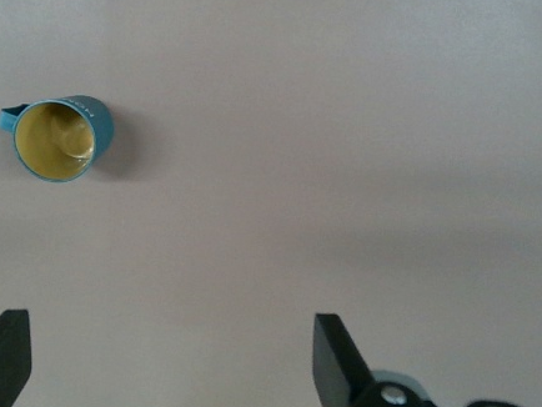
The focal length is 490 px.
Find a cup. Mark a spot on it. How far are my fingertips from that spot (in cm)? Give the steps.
Where the fingertips would meet: at (176, 323), depth ≈ 16.4 cm
Cup: at (61, 134), depth ≈ 56.1 cm
Ahead = object depth - fingertip depth = 56.1 - 16.4 = 39.7 cm
Right of the fingertips ≈ -15.9 cm
Down from the fingertips ≈ -7.6 cm
Distance = √(ahead² + right² + down²) = √(39.7² + (-15.9)² + (-7.6)²) = 43.4 cm
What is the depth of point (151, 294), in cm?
59.8
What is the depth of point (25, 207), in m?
0.582
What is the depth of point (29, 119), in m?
0.489
